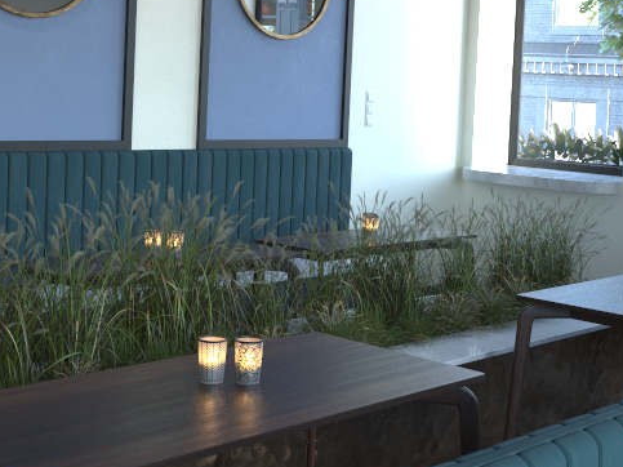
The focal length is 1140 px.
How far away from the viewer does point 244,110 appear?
709 centimetres

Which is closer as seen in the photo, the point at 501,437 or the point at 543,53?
the point at 501,437

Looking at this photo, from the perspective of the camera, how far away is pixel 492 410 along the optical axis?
502 cm

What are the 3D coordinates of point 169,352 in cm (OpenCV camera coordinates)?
(-49, 41, 406)

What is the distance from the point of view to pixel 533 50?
28.7 feet

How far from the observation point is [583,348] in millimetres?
5513

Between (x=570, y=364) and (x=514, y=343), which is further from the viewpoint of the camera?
(x=570, y=364)

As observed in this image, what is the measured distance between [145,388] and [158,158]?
3.61 meters

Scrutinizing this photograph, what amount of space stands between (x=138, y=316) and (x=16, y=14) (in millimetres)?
2492

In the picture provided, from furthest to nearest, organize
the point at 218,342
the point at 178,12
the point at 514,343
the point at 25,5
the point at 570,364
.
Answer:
1. the point at 178,12
2. the point at 25,5
3. the point at 570,364
4. the point at 514,343
5. the point at 218,342

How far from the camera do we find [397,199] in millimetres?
8231

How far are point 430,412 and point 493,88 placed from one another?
4.51m

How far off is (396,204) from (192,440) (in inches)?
223

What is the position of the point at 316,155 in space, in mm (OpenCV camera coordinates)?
(35, -511, 7474)

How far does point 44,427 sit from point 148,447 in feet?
0.92

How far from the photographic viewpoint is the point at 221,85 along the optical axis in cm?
693

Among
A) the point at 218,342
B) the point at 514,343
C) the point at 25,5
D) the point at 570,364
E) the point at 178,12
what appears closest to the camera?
the point at 218,342

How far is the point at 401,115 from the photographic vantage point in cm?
815

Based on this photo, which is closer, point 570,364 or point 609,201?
point 570,364

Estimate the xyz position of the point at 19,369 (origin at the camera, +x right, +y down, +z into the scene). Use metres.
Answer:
(-0.91, 0.42, 3.71)

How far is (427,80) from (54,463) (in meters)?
6.20

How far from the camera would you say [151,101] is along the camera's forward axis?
6582 mm

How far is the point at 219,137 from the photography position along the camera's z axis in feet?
22.9
